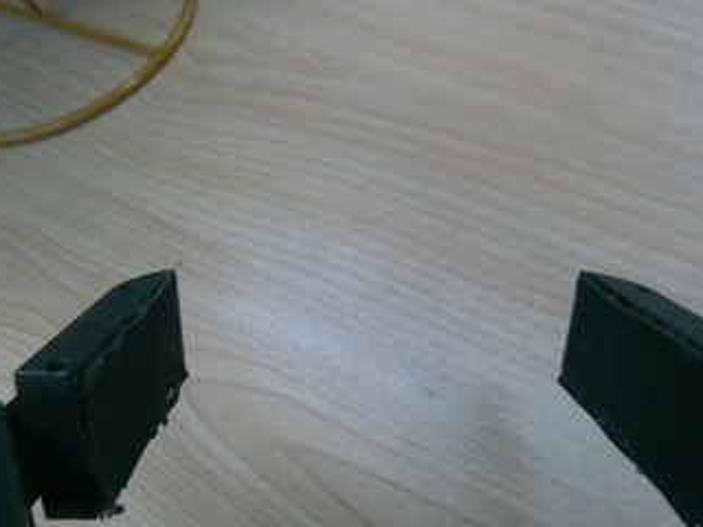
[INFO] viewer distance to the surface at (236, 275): 16.6 centimeters
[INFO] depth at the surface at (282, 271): 16.5 centimeters
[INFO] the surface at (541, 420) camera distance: 14.0 centimeters
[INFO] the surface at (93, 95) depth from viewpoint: 20.6 centimeters
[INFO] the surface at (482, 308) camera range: 15.5 centimeters
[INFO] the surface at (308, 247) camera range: 16.8 centimeters
